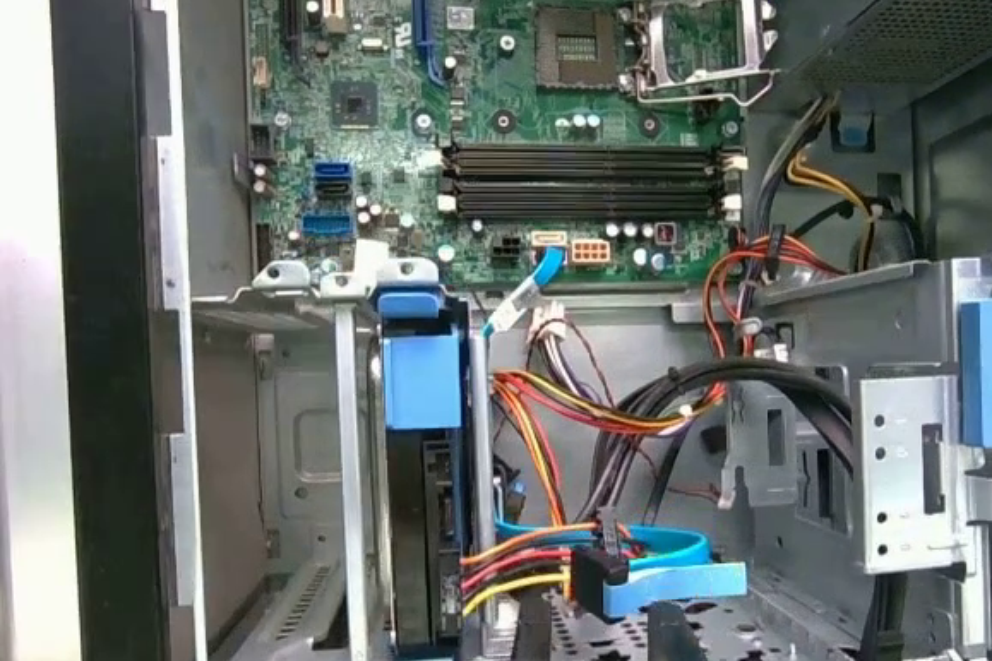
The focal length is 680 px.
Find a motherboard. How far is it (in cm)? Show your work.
Pixel: (451, 113)
Edges: (252, 121), (741, 121)
Apparent size = 741 - 252 = 489 px
True size ≈ 24.9 cm
Depth = focal length × true size / apparent size = 680 × 24.9 / 489 = 34.6 cm
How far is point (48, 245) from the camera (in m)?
0.324
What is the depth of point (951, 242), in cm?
36.2
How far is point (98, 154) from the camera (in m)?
0.167
